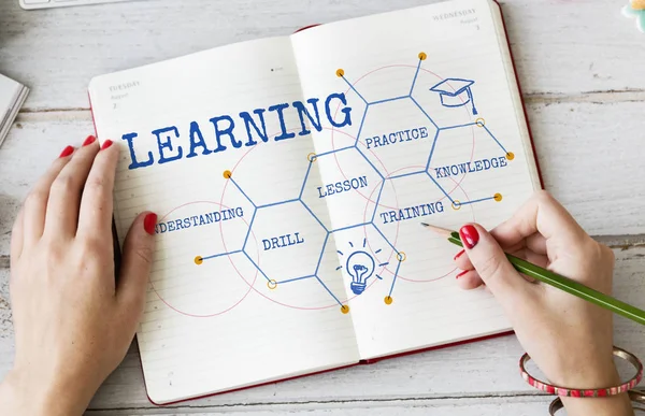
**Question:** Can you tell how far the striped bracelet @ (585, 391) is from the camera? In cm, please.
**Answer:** 54.6

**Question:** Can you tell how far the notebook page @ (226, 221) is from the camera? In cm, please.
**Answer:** 59.3

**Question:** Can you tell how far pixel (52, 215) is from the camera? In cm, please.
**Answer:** 57.5

